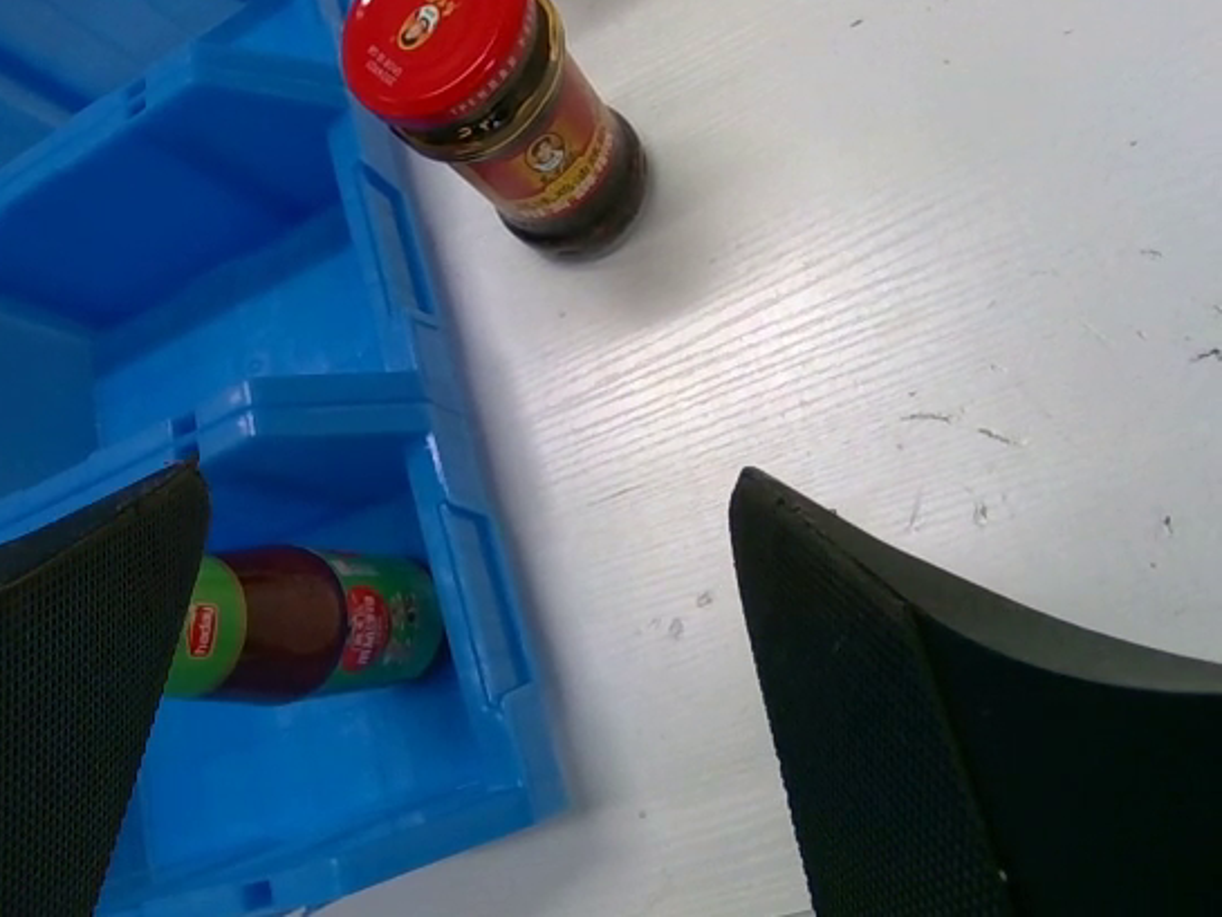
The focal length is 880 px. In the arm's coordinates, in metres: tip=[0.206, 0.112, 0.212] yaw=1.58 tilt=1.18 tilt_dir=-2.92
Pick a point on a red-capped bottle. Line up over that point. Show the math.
Red-capped bottle: pixel (483, 77)
Spot straight below the gripper: (733, 556)
Gap right in the image ≈ -0.038 m
Gap up in the image ≈ 0.131 m
Image right, in the arm's axes = (cos(yaw), sin(yaw)) = (cos(1.58), sin(1.58)) = (-0.009, 1.000)
Image up, in the arm's axes = (-sin(yaw), cos(yaw)) = (-1.000, -0.009)
Move = gap right · image right + gap up · image up = -0.038 · (-0.009, 1.000) + 0.131 · (-1.000, -0.009) = (-0.131, -0.039) m
New position = tip + move = (0.206, 0.112) + (-0.131, -0.039) = (0.075, 0.073) m
Length of the move = √((-0.131)² + (-0.039)²) = 0.137 m
Already lined up (within 0.02 m)? 0.137 ≥ 0.02, so no
